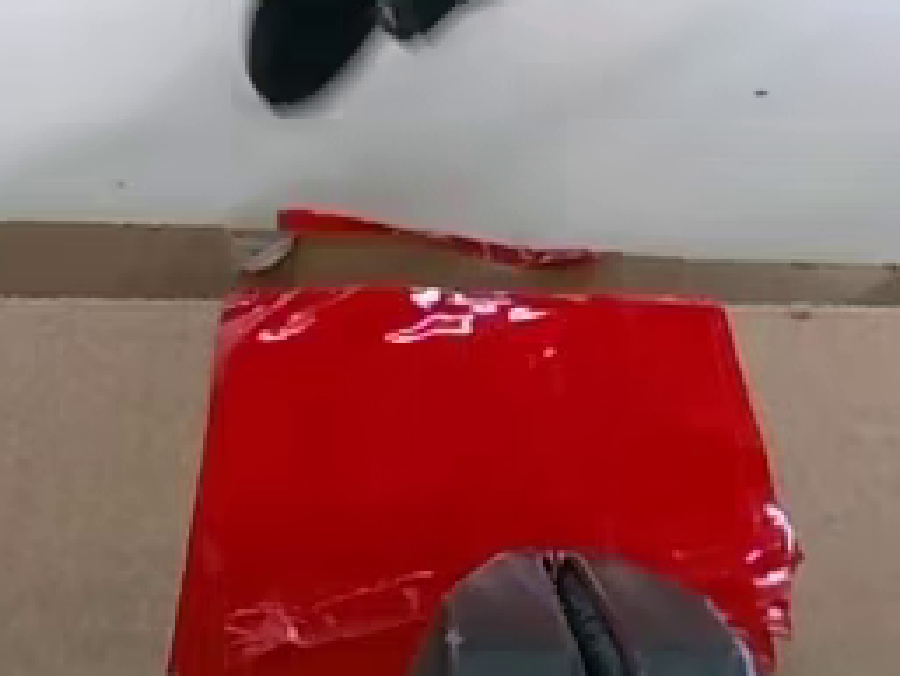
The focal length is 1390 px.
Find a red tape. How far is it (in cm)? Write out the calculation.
Position in the image: (478, 485)
Opposite edges: (192, 517), (771, 469)
Size in the image = √((771 - 192)² + (517 - 469)²) = 581 px
Physical size ≈ 4.9 cm
Distance from the camera = focal length × physical size / size in the image = 1390 × 4.9 / 581 = 11.7 cm
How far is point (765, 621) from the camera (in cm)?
11.1
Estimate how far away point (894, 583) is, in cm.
11.4
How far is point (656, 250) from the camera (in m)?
0.24
